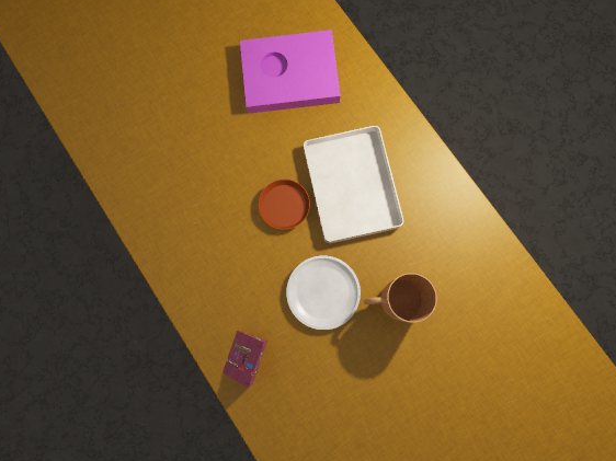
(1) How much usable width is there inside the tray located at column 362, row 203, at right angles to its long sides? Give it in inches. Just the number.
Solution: 5.8
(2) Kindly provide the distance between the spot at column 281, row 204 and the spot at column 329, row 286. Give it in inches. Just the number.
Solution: 7.2
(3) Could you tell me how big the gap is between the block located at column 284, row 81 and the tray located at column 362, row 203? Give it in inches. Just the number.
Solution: 2.8
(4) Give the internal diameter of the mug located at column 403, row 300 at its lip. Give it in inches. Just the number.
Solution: 3.1
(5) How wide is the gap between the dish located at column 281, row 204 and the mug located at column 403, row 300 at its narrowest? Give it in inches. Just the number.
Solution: 7.3
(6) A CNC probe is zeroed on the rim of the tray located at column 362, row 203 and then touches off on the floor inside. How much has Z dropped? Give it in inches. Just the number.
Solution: 1.0
